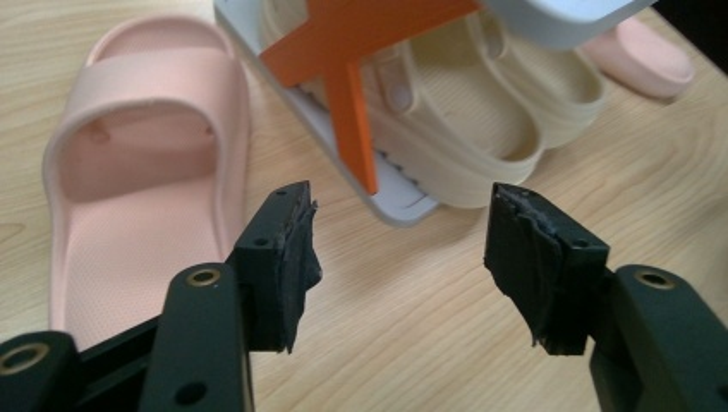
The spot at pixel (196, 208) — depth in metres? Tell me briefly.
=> 0.233 metres or so.
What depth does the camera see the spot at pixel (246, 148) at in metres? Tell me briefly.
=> 0.248 metres or so.
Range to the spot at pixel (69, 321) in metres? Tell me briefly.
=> 0.191 metres, roughly.
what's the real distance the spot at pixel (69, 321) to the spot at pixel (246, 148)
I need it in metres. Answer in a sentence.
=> My estimate is 0.136 metres.
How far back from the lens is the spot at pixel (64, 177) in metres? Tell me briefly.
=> 0.200 metres.
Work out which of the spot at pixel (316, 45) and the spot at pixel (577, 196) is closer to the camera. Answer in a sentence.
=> It's the spot at pixel (316, 45).
